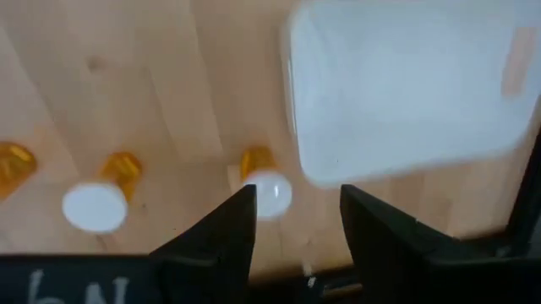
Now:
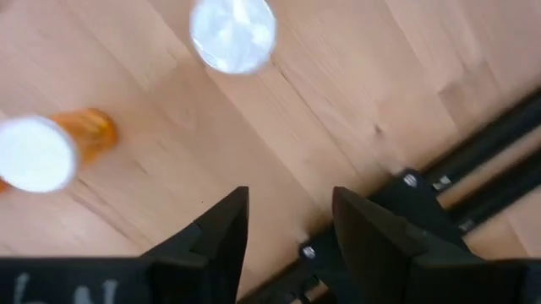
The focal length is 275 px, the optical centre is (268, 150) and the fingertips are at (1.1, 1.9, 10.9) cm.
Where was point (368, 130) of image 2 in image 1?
[305, 240]
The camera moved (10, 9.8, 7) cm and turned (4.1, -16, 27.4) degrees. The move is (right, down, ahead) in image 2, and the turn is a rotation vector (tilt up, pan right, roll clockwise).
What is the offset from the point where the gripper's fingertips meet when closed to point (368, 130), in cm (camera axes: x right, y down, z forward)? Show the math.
In image 1: (305, 240)
Lens distortion: small
Without the rotation = (305, 240) rotated by (-4.1, 16, -27.4) degrees = (437, 222)
Disparity in y = 222 - 130 = 92 px
Pixels from centre = 222 - 150 = 72 px
Depth = (focal length * move down - pixels from centre * move ahead) / disparity = (275 * 9.8 - 72 * 7) / 92 = (2695 - 504) / 92 = 2191 / 92 = 23.8 cm
Right of the camera = (x - centre x) * depth / focal length = (368 - 268) * 23.8 / 275 = 8.7 cm
Down from the camera = (y - centre y) * depth / focal length = (130 - 150) * 23.8 / 275 = -1.7 cm
Offset = (right, down, depth) - fingertips = (8.7, -1.7, 23.8) - (1.1, 1.9, 10.9) = (7.6, -3.6, 12.9) cm
Would the fingertips close on that exact spot? no
